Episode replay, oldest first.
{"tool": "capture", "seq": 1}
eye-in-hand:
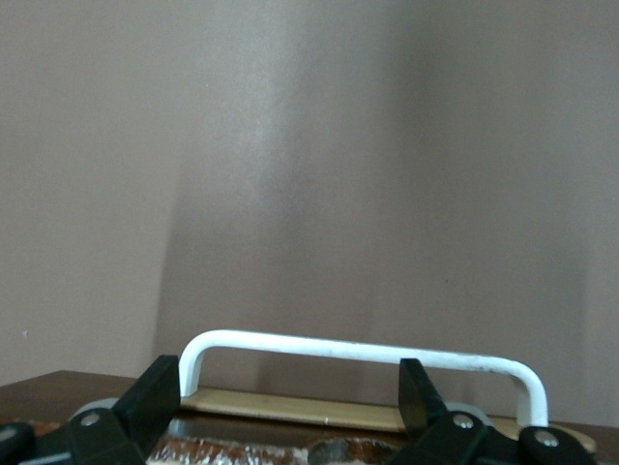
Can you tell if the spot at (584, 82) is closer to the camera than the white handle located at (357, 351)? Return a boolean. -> False
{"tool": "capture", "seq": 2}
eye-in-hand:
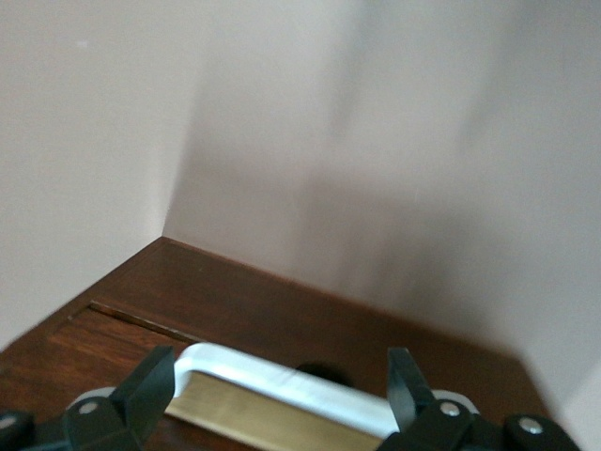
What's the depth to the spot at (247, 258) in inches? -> 13.1
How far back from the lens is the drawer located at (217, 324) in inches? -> 9.8
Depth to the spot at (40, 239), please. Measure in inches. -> 14.4
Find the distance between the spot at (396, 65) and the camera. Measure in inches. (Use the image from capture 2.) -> 10.0
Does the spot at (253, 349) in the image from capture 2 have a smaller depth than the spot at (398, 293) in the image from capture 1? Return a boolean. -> True
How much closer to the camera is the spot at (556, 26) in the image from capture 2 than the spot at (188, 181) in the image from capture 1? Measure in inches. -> 3.4
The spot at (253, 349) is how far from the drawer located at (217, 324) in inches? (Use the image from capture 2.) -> 1.2
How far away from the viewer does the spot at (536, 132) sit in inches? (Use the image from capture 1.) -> 12.6
